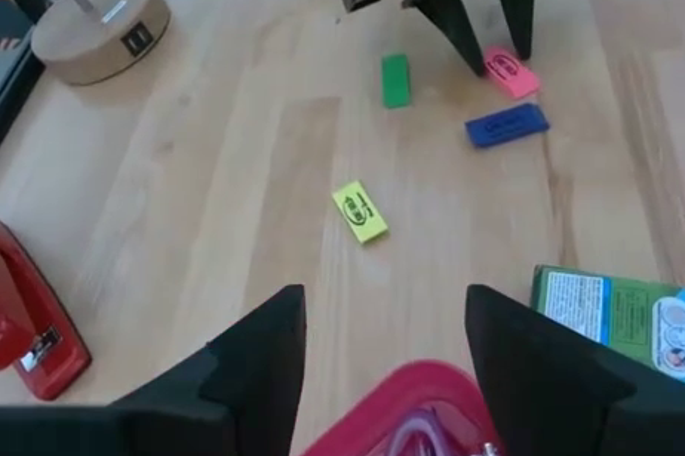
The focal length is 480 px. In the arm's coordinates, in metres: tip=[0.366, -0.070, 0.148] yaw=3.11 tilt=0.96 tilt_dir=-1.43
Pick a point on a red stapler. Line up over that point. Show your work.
Red stapler: at (9, 323)
Spot straight below the gripper: (436, 425)
Gap right in the picture ≈ -0.236 m
Gap up in the picture ≈ 0.062 m
Picture right, in the arm's axes = (cos(yaw), sin(yaw)) = (cos(3.11), sin(3.11)) = (-1.000, 0.032)
Picture up, in the arm's axes = (-sin(yaw), cos(yaw)) = (-0.032, -1.000)
Move = gap right × picture right + gap up × picture up = -0.236 × (-1.000, 0.032) + 0.062 × (-0.032, -1.000) = (0.234, -0.070) m
Goal = tip + move = (0.366, -0.070) + (0.234, -0.070) = (0.600, -0.140) m
Distance to move = √(0.234² + (-0.070)²) = 0.244 m
Already lined up (within 0.02 m)? 0.244 ≥ 0.02, so no
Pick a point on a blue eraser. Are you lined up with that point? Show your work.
Blue eraser: at (521, 122)
Spot straight below the gripper: (436, 425)
Gap right in the picture ≈ 0.072 m
Gap up in the picture ≈ 0.181 m
Picture right, in the arm's axes = (cos(yaw), sin(yaw)) = (cos(3.11), sin(3.11)) = (-1.000, 0.032)
Picture up, in the arm's axes = (-sin(yaw), cos(yaw)) = (-0.032, -1.000)
Move = gap right × picture right + gap up × picture up = 0.072 × (-1.000, 0.032) + 0.181 × (-0.032, -1.000) = (-0.078, -0.179) m
Goal = tip + move = (0.366, -0.070) + (-0.078, -0.179) = (0.288, -0.249) m
Distance to move = √((-0.078)² + (-0.179)²) = 0.195 m
Lined up (within 0.02 m)? 0.195 ≥ 0.02, so no
